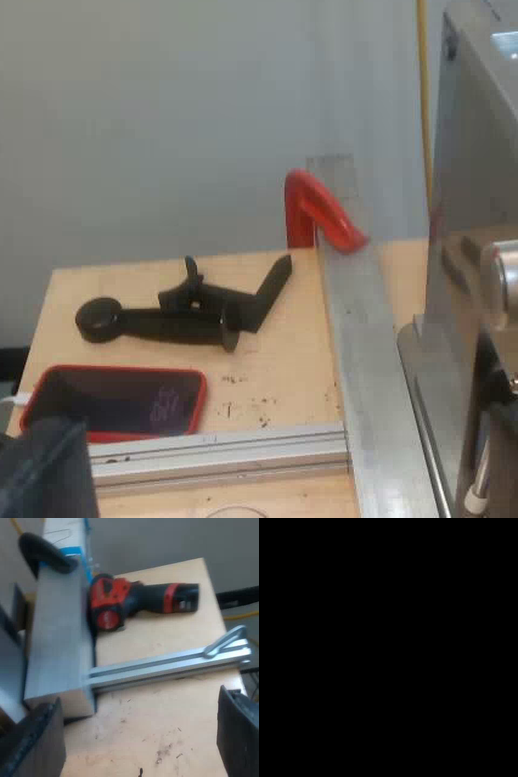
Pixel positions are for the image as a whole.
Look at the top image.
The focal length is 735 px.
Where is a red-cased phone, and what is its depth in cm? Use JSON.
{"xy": [117, 400], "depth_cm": 61.7}
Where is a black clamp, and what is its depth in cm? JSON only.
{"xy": [183, 315], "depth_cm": 67.4}
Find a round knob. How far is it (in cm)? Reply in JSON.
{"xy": [517, 286], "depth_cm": 27.6}
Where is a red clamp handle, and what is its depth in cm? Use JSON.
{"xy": [320, 213], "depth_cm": 70.1}
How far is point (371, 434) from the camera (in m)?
0.526
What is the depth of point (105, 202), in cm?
112.8
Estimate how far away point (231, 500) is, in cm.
55.3
